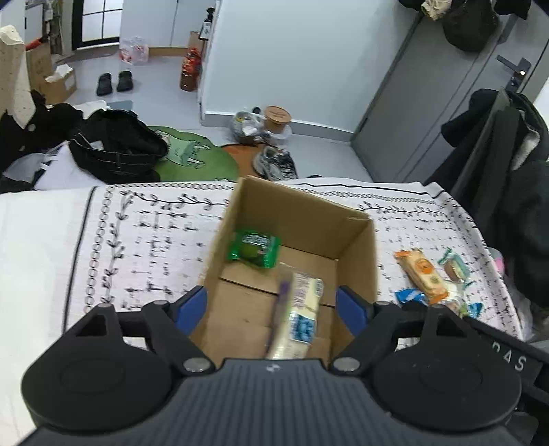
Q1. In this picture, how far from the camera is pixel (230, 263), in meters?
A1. Somewhere near 0.297 meters.

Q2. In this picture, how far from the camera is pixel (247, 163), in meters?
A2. Somewhere near 1.099 meters.

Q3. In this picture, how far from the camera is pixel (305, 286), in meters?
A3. Somewhere near 0.270 meters.

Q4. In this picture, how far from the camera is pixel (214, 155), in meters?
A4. Somewhere near 1.079 meters.

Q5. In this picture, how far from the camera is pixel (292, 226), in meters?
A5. Somewhere near 0.300 meters.

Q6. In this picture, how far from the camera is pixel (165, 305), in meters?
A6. Somewhere near 0.096 meters.

